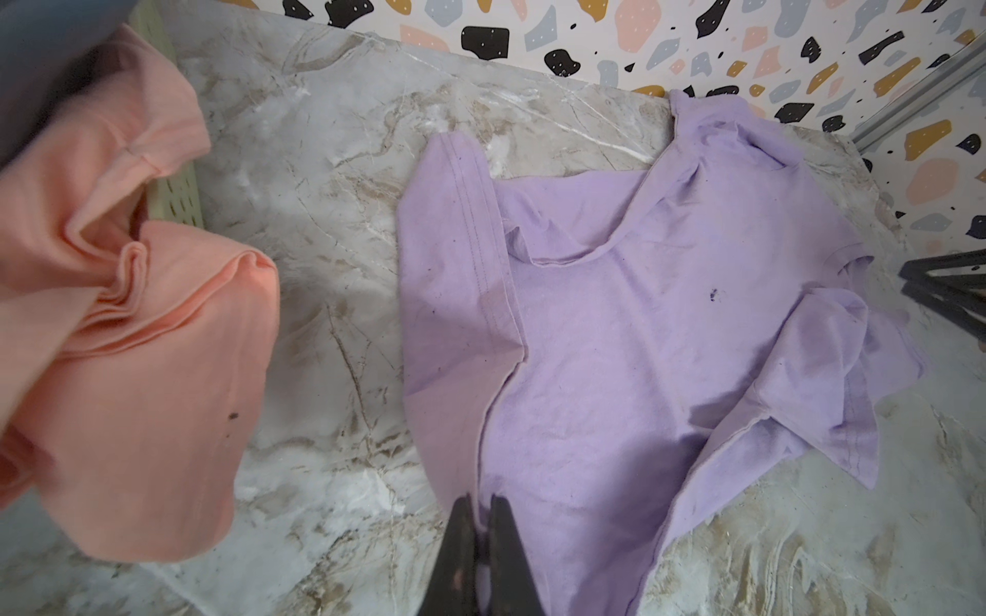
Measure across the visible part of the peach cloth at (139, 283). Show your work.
Actual size ≈ 20.1 cm
Opposite edges: (139, 37), (139, 560)
Apparent size = 560 − 37 = 523 px
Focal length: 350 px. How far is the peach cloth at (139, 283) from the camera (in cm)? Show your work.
Depth = focal length × actual size / apparent size = 350 × 20.1 / 523 = 13.5 cm
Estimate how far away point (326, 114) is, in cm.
30.9
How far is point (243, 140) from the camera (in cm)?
27.9
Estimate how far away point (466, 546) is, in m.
0.074
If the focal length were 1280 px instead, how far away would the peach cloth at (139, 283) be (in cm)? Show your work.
Depth = focal length × actual size / apparent size = 1280 × 20.1 / 523 = 49.2 cm
